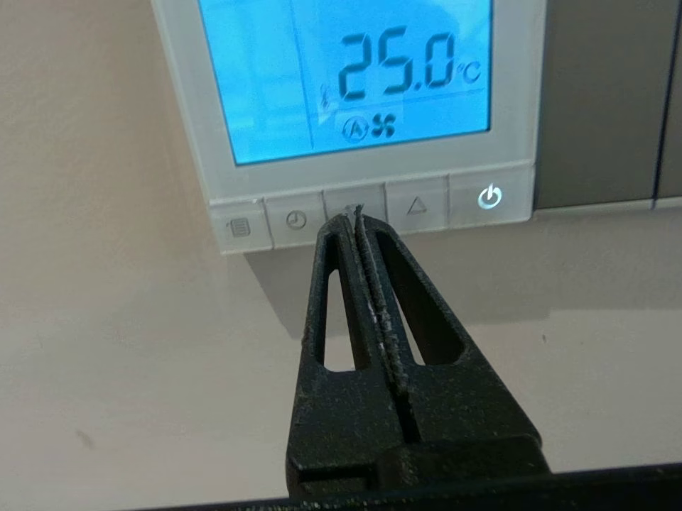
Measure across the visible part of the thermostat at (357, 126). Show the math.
Actual span ≈ 8.4 cm
Endpoints: (185, 126), (536, 126)
Span in pixels = 536 - 185 = 351 px
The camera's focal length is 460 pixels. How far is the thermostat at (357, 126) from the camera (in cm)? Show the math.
Distance from the camera = focal length × actual span / span in pixels = 460 × 8.4 / 351 = 11.0 cm
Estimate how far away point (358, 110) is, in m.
0.109
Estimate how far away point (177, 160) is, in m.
0.133
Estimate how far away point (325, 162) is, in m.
0.115
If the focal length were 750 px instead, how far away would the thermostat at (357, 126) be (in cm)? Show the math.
Distance from the camera = focal length × actual span / span in pixels = 750 × 8.4 / 351 = 17.9 cm
